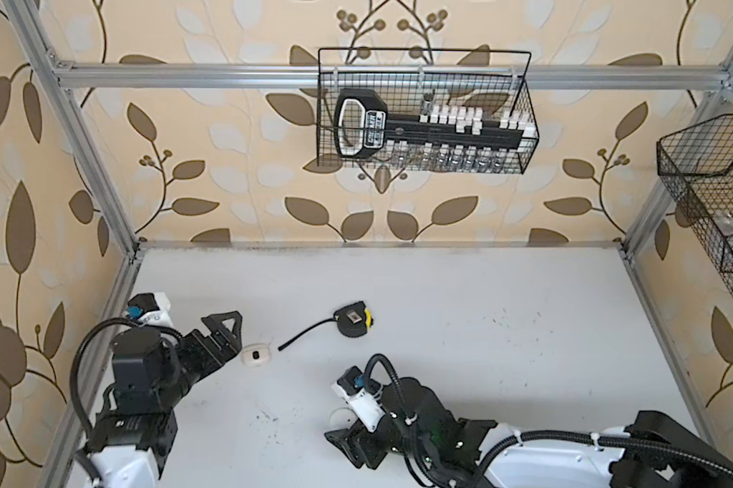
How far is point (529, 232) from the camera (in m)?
1.236
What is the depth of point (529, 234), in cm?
124.1
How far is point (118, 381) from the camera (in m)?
0.595
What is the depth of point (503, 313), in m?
1.103
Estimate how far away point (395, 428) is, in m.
0.686
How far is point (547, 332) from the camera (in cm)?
107.2
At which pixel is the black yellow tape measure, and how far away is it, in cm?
(353, 320), 105.0 cm
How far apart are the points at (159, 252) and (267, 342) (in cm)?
37.8
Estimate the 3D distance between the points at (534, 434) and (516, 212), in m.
0.720
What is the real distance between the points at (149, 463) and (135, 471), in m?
0.018
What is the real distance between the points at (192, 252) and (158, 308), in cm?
52.4
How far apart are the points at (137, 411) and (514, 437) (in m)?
0.434
